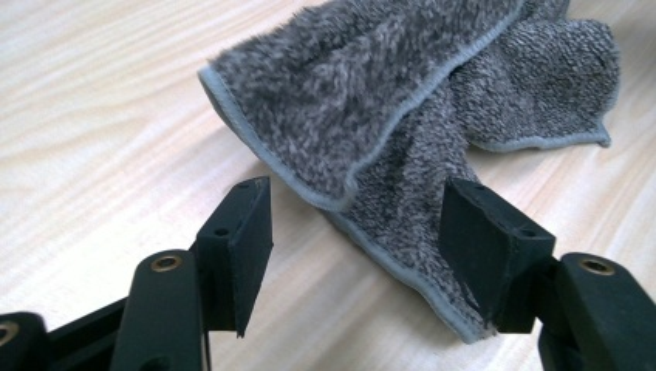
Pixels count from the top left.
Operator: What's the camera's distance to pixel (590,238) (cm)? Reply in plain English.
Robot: Seen from the camera, pixel (590,238) lies at a depth of 15.3 cm.
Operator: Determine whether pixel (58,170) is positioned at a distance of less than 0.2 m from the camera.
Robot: Yes
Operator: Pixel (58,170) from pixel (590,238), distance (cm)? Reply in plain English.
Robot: As the crow flies, pixel (58,170) to pixel (590,238) is 24.4 cm.
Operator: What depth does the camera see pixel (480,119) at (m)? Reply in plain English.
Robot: The depth of pixel (480,119) is 0.160 m.
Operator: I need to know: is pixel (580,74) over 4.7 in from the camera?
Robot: Yes
